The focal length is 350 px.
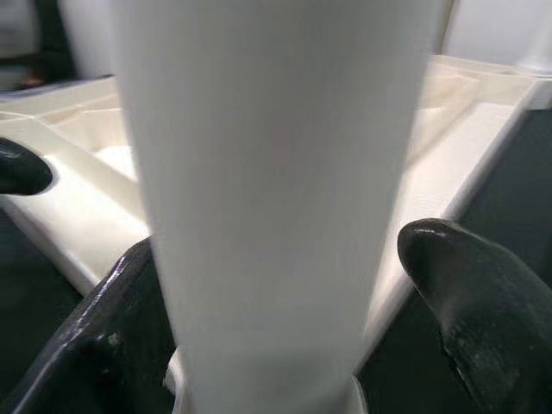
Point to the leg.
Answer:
(266, 172)

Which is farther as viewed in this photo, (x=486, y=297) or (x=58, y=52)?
(x=58, y=52)

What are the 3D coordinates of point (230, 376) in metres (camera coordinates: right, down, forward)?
(-0.009, 0.033, 0.066)

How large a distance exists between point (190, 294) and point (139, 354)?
1.4cm

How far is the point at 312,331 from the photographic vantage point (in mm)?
64

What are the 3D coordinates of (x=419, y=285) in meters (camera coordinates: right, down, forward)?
(0.036, 0.020, 0.087)

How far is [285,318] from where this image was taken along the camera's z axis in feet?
0.197

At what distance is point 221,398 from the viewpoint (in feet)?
0.224

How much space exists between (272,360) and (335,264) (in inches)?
0.82

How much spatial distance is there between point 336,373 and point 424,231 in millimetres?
39

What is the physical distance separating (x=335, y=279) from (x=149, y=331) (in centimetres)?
3.5

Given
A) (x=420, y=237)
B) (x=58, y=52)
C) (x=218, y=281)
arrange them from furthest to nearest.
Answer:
(x=58, y=52)
(x=420, y=237)
(x=218, y=281)

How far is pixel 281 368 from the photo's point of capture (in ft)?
0.212

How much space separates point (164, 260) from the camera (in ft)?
0.205

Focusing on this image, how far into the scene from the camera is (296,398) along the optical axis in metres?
0.068

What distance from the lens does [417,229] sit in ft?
0.287

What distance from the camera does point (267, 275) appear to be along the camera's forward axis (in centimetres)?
5.7

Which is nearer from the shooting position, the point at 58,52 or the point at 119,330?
the point at 119,330
